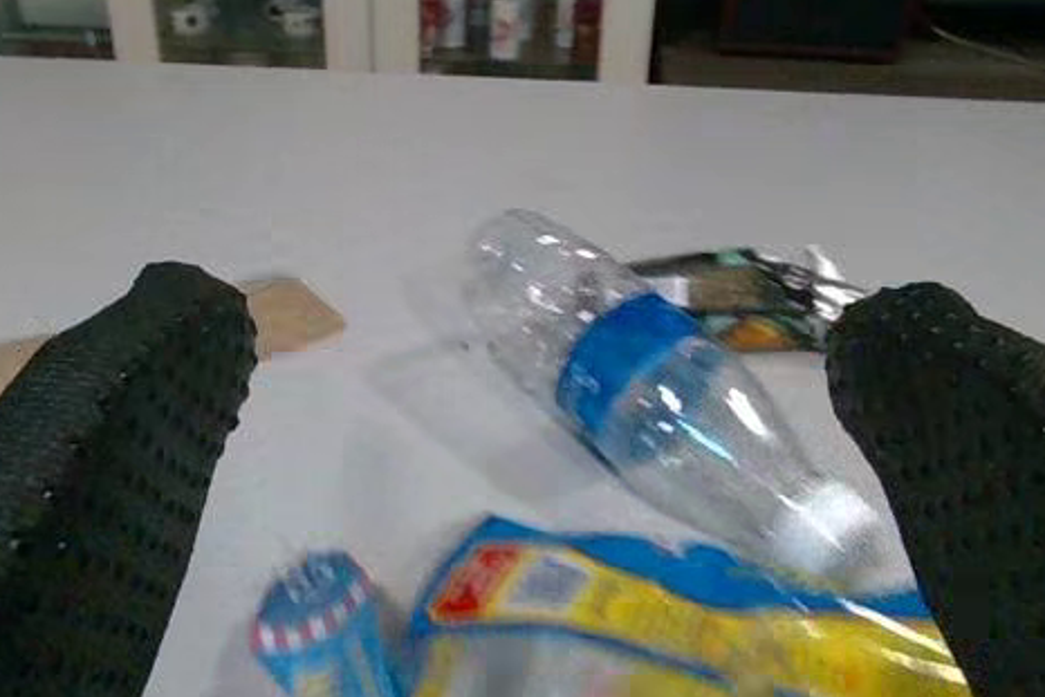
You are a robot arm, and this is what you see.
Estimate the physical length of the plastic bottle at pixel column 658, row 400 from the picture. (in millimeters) 152
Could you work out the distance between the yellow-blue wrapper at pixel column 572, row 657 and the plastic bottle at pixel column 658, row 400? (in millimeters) 99
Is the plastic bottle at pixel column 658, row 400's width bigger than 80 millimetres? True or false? false
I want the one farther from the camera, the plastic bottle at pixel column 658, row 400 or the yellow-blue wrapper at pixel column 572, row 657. plastic bottle
